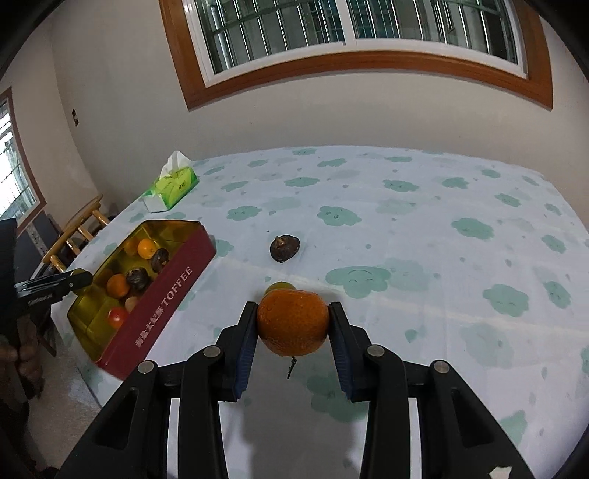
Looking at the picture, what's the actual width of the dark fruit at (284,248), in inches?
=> ~1.2 in.
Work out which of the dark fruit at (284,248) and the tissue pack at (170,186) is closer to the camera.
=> The dark fruit.
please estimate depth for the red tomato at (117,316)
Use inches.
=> ~8.9 in.
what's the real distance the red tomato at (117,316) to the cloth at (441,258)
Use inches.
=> ~16.4 in.
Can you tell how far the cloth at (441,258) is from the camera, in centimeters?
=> ~22.6 cm.
